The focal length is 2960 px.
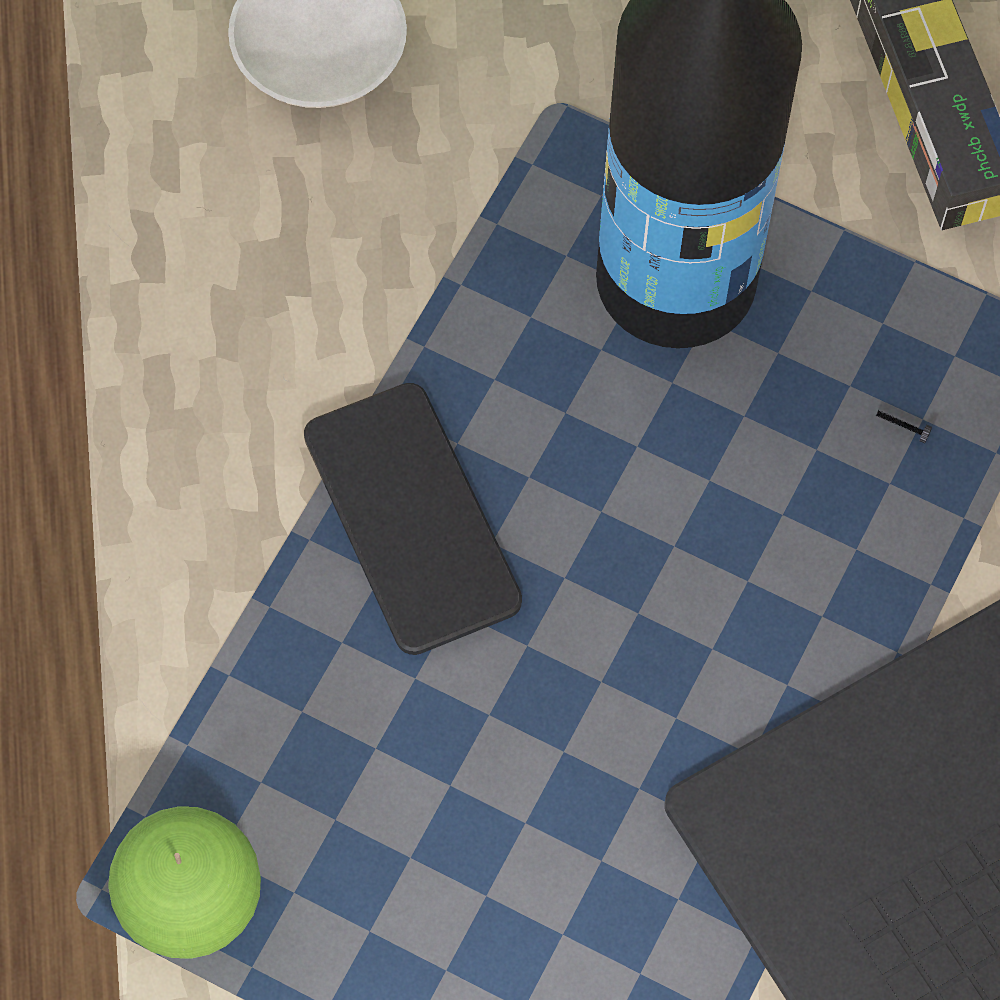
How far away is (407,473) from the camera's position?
1.55 m

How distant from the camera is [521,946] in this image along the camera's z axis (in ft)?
4.78

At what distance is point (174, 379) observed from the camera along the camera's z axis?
62.36 inches

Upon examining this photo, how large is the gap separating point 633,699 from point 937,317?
27.8 cm

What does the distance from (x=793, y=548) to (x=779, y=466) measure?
0.156 ft

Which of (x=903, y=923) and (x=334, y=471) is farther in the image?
(x=334, y=471)

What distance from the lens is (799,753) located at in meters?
1.49

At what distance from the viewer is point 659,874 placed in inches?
58.03

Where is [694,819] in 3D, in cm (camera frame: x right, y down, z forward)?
(9.7, 15.9, 147.3)

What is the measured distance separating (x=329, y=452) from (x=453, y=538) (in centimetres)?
8.2

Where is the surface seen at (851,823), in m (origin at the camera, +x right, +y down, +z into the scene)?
(0.175, 0.161, 1.473)

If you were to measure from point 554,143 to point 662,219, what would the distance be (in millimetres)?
189

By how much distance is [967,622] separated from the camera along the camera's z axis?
151.8 cm

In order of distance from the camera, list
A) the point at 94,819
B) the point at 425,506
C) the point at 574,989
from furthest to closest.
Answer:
the point at 94,819 > the point at 425,506 > the point at 574,989

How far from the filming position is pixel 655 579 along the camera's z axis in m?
1.54

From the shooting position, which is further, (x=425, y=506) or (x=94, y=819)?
(x=94, y=819)

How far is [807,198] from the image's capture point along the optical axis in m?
1.63
